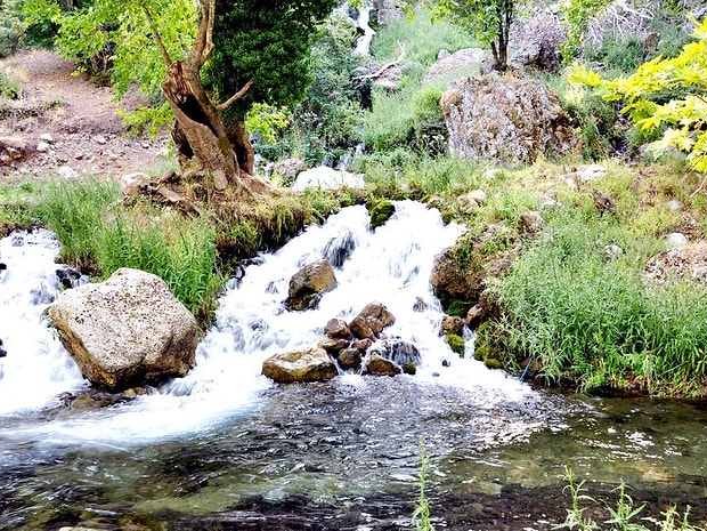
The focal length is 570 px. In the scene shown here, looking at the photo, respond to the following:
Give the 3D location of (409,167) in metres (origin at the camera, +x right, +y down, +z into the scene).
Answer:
(1.21, -2.10, 12.16)

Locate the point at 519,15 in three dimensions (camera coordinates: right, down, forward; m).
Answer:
(4.16, -6.26, 14.19)

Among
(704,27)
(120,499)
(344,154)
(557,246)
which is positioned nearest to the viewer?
(704,27)

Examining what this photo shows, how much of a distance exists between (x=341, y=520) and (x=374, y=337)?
13.3 feet

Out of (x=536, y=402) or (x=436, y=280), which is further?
(x=436, y=280)

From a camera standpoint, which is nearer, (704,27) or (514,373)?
(704,27)

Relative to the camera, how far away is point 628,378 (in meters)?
6.25

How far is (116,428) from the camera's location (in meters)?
5.33

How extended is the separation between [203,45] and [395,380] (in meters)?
6.24

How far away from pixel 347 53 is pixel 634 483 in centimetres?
1868

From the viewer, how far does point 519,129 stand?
1282 centimetres

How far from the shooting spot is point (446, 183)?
35.9ft

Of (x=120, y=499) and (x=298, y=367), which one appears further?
(x=298, y=367)

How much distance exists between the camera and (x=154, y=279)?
6.98 metres

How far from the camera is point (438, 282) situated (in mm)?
8410

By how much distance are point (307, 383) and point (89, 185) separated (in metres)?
7.02

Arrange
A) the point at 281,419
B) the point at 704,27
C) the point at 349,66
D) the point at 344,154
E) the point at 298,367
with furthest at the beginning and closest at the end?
the point at 349,66 → the point at 344,154 → the point at 298,367 → the point at 281,419 → the point at 704,27

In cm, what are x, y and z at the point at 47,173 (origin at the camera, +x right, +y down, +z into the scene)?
(-776, -234, 1454)

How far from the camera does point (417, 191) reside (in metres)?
11.2

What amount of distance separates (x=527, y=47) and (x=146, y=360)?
49.4ft

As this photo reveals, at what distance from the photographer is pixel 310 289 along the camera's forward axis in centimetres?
868

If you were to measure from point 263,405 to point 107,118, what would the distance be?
1614 centimetres

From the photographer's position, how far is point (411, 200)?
1094 cm
